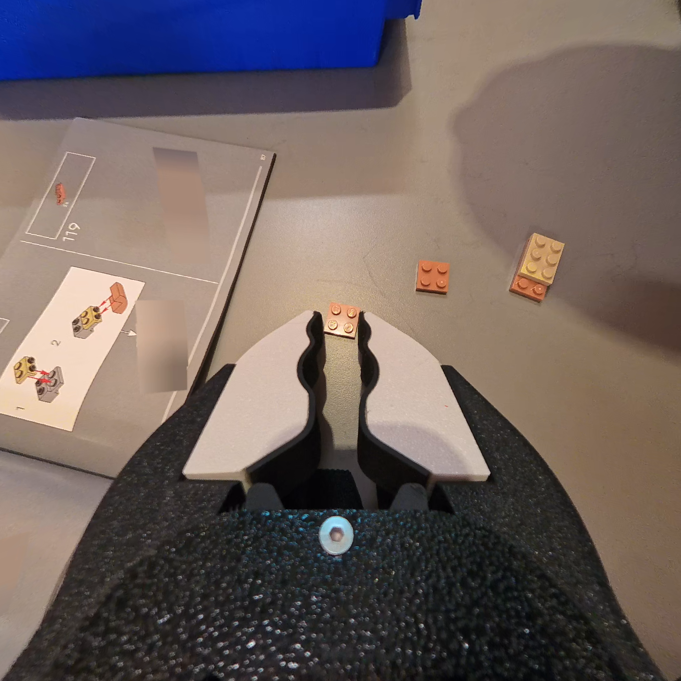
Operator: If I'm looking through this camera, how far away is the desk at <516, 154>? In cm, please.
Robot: 16.6
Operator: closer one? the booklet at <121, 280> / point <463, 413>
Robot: point <463, 413>
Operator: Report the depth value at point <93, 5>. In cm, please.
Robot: 14.4
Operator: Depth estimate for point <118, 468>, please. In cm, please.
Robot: 12.7
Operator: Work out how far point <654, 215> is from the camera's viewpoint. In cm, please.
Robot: 15.6
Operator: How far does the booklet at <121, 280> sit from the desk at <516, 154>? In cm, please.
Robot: 23.0
